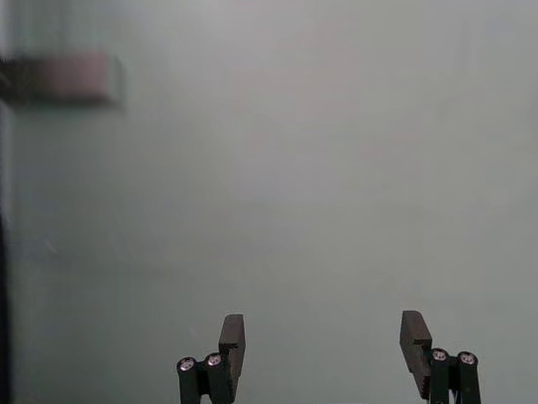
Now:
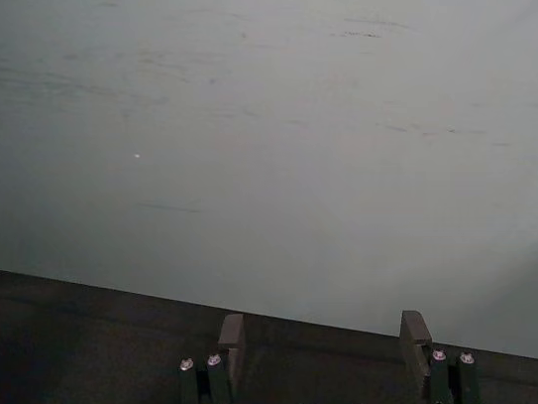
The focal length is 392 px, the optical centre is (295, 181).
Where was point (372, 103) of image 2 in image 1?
[407, 283]
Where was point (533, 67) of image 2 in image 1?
out of view
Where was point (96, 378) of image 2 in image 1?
out of view
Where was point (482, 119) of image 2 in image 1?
[515, 295]
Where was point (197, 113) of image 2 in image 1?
[249, 295]
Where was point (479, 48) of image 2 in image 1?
[499, 232]
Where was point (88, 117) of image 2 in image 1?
[153, 299]
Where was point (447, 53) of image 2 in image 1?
[471, 237]
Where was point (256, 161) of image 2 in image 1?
[302, 339]
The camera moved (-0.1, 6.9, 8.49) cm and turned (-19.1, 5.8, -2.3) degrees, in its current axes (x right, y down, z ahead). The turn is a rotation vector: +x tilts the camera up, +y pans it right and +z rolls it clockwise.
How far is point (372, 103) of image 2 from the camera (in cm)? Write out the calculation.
Same point in image 1: (407, 283)
Lens distortion: small
Corrected for the turn = (407, 283) rotated by (19.1, -5.8, 2.3) degrees = (361, 153)
Parallax in y = 153 - 103 = 50 px
Pixels from centre = 153 - 181 = -28 px
Depth = (focal length * move down - pixels from centre * move ahead) / parallax = (392 * 6.9 - (-28) * 8.49) / 50 = (2704.8 - (-237.72)) / 50 = 2942.52 / 50 = 58.9 cm
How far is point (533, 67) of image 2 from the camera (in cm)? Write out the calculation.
Same point in image 1: out of view, so can't triangulate
Depth by eye ~ 53.9 cm
